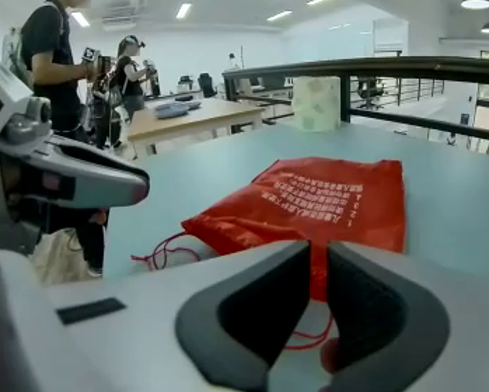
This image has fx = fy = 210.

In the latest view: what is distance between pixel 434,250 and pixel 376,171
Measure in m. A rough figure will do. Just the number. 0.18
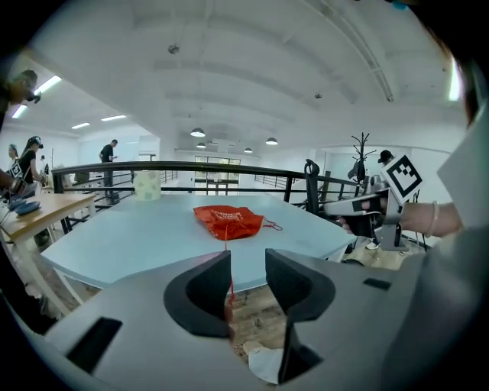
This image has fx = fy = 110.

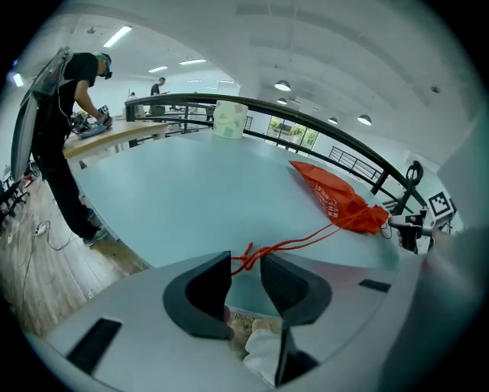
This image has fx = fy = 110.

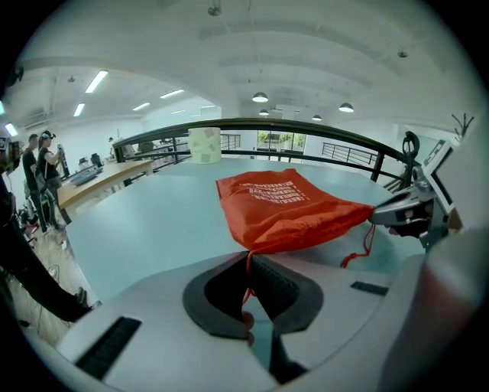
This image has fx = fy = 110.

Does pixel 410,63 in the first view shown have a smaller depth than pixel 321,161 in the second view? yes
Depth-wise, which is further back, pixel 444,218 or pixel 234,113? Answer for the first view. pixel 234,113
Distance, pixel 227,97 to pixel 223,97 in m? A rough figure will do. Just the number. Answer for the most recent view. 0.26
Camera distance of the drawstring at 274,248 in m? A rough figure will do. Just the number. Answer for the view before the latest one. 0.13
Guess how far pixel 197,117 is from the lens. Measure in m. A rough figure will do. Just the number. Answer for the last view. 4.26
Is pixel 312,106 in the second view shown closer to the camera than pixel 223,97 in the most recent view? yes
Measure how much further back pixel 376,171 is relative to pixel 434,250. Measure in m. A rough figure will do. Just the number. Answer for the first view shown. 0.13
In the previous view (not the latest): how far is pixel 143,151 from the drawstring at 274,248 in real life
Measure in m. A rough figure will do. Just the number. 0.40
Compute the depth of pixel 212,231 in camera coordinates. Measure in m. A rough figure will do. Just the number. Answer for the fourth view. 0.18
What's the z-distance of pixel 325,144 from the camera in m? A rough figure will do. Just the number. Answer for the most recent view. 4.97
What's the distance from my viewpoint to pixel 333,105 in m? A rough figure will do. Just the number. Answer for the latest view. 3.61
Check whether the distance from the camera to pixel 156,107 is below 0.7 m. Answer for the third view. no
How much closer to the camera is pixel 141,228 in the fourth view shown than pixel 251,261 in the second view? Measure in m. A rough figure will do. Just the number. 0.10
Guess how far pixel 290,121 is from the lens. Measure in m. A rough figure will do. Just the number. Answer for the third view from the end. 4.26
